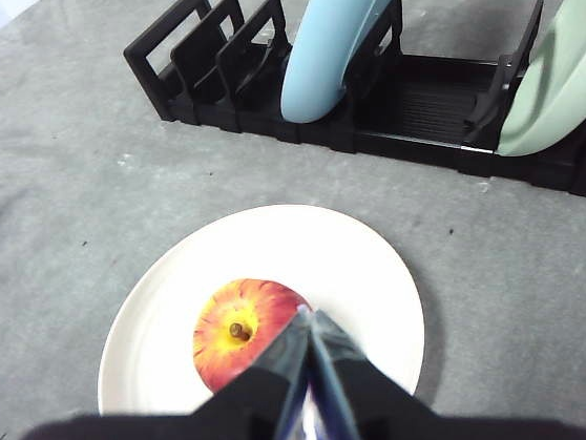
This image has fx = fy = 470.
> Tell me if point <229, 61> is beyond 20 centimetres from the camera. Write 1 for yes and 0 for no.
1
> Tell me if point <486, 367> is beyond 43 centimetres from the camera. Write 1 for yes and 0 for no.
0
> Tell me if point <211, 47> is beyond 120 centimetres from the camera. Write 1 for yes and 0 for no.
0
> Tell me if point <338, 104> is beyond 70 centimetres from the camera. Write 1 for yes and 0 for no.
0
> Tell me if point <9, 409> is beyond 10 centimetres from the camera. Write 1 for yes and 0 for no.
1
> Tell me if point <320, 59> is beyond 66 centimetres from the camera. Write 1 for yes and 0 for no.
0
